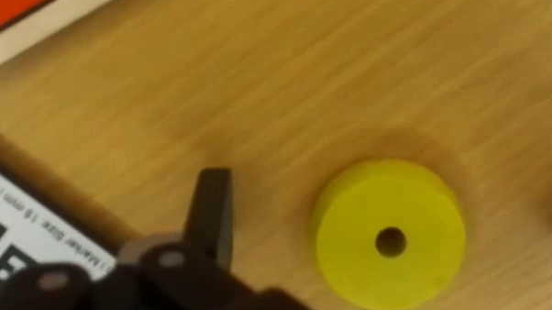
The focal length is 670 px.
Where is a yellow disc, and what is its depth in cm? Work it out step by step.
Pixel: (386, 224)
Endpoints: (314, 236), (464, 236)
Apparent size = 464 - 314 = 150 px
Actual size ≈ 3.5 cm
Distance from the camera = focal length × actual size / apparent size = 670 × 3.5 / 150 = 15.6 cm
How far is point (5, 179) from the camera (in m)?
0.154
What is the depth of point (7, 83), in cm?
15.3
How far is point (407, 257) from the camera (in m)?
0.157
